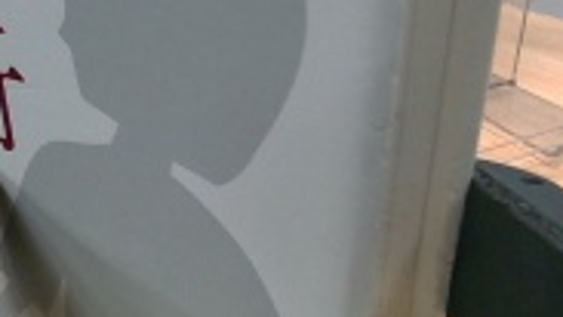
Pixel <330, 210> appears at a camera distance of 6.5 cm.
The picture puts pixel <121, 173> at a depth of 7.6 cm.
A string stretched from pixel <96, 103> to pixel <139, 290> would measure 2.5 cm.
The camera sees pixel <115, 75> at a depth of 7.1 cm.
